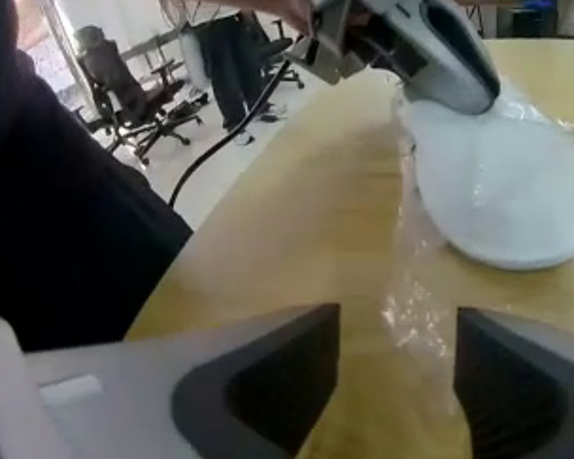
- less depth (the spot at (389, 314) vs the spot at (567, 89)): the spot at (389, 314)
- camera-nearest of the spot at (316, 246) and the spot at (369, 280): the spot at (369, 280)
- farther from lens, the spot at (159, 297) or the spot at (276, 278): the spot at (159, 297)
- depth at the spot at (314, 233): 189 mm
